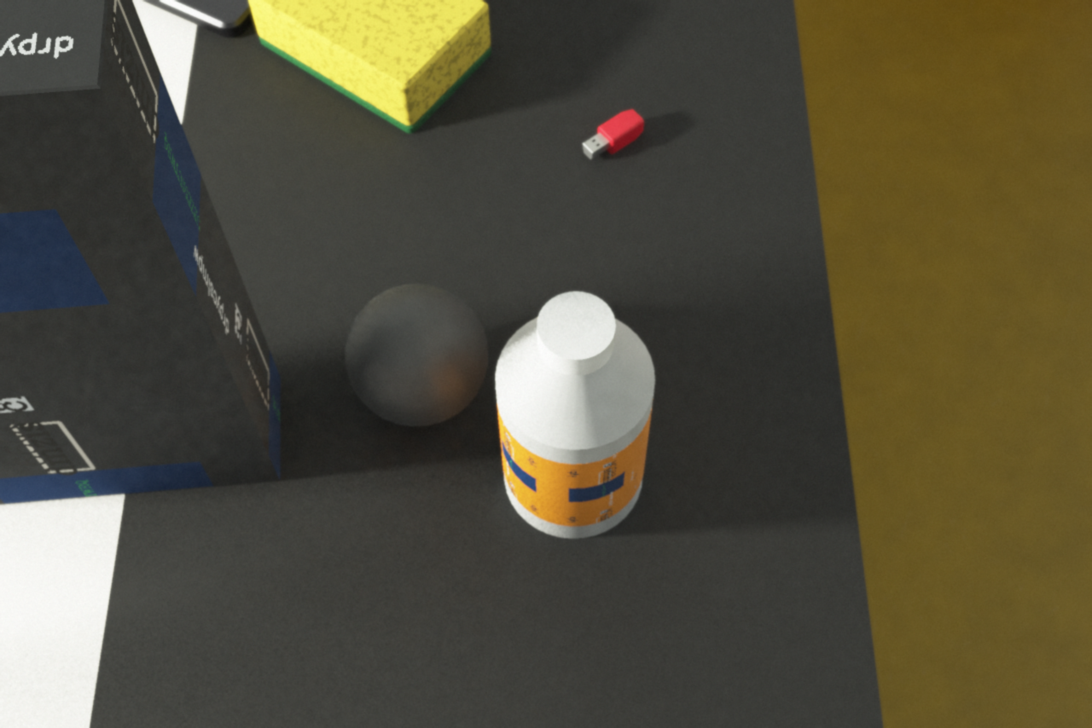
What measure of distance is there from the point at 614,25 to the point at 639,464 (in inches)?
11.75

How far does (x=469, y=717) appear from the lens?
587mm

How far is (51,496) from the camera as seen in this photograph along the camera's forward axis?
633 mm

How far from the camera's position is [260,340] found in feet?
2.032

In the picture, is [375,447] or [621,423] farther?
[375,447]

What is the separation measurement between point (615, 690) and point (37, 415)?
27.1 centimetres

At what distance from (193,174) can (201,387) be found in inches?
3.70

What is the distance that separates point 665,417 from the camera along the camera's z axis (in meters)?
0.655

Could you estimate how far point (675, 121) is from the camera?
740 millimetres

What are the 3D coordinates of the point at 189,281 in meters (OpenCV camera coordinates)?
(-0.127, -0.029, 0.485)

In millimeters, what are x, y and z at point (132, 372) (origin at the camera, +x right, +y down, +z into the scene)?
(-164, 4, 538)

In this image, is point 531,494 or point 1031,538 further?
point 1031,538

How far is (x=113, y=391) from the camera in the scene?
55.0 cm

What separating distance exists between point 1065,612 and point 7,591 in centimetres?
113.8

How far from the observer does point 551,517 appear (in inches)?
23.92

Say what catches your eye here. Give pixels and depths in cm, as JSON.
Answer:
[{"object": "plug", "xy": [614, 134], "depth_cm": 72.0}]

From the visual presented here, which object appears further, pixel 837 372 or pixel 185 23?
pixel 185 23

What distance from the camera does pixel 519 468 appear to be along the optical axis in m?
0.580
